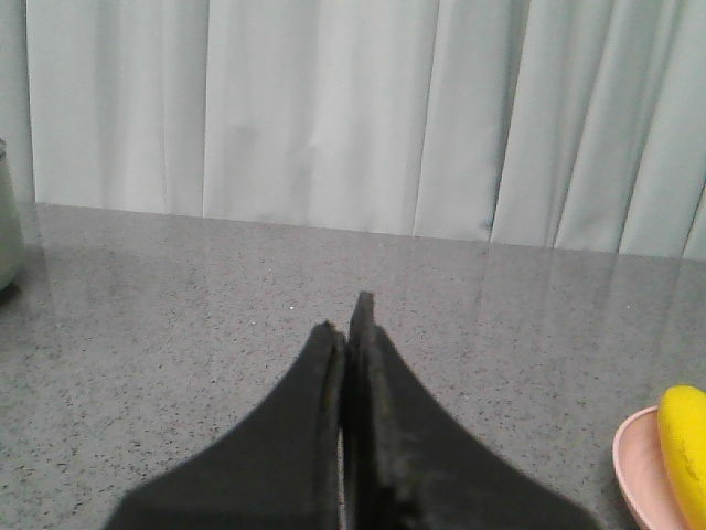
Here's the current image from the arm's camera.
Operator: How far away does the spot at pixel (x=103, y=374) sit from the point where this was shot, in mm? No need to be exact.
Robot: ~417 mm
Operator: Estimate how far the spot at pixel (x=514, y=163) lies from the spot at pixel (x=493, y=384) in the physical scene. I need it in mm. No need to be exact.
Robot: ~412 mm
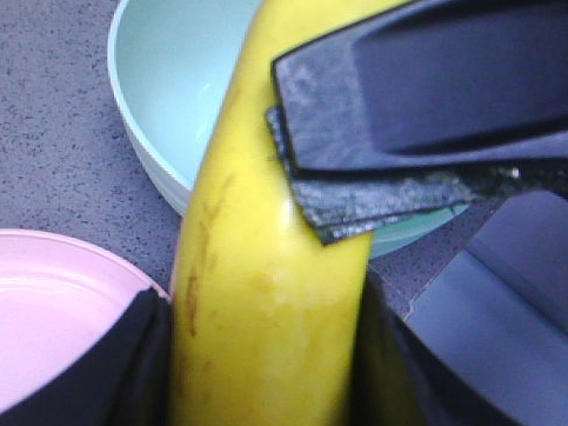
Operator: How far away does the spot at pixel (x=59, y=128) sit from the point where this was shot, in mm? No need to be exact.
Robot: ~341 mm
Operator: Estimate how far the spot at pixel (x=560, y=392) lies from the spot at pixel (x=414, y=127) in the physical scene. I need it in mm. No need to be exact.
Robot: ~1163 mm
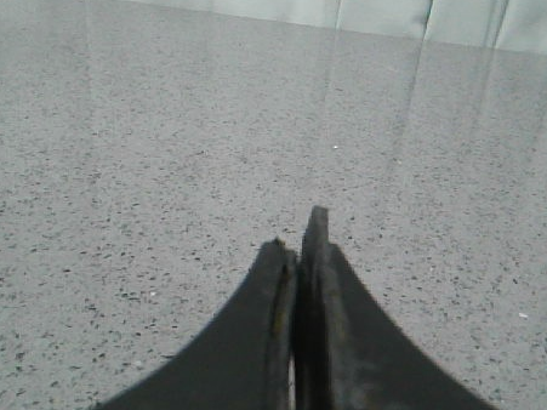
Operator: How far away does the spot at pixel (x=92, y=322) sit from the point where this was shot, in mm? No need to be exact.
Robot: ~232 mm
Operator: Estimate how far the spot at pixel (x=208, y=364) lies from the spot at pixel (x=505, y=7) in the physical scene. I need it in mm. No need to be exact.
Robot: ~775 mm
